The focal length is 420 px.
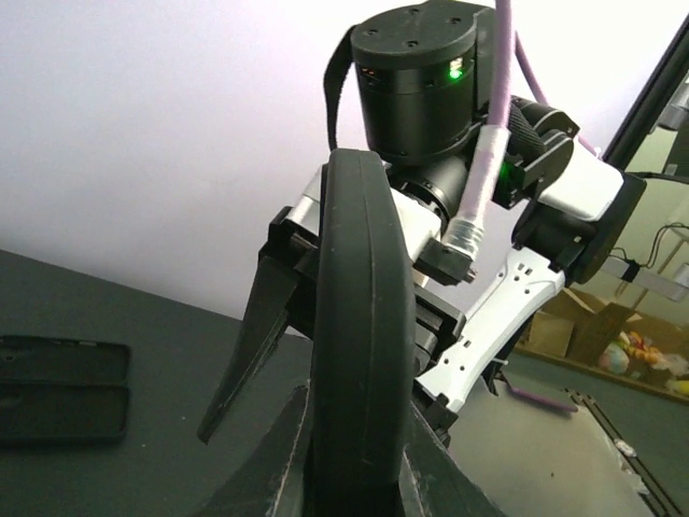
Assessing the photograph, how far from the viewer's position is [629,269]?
2.370 feet

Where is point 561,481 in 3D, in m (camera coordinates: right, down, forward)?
(0.329, 0.336, 0.637)

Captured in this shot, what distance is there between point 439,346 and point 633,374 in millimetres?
3538

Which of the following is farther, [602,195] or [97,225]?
[97,225]

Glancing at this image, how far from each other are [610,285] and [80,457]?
3101 millimetres

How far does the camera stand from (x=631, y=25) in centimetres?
60.9

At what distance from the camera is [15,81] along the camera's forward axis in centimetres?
61.3

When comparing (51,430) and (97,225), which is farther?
(97,225)

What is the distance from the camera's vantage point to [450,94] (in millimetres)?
197

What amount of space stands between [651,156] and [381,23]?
731 mm

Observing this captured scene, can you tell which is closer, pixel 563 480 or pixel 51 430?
pixel 51 430

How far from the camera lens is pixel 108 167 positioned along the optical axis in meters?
0.667

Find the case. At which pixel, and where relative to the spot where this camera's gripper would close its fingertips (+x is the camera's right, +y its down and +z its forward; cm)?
(361, 323), offset (0.1, -2.5, -3.9)

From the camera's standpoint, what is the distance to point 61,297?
0.607m

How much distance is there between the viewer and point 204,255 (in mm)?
732

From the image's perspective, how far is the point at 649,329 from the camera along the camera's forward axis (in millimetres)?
2879

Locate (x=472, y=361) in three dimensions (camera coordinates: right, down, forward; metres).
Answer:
(0.136, 0.108, 0.454)

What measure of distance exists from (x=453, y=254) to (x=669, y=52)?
0.728m
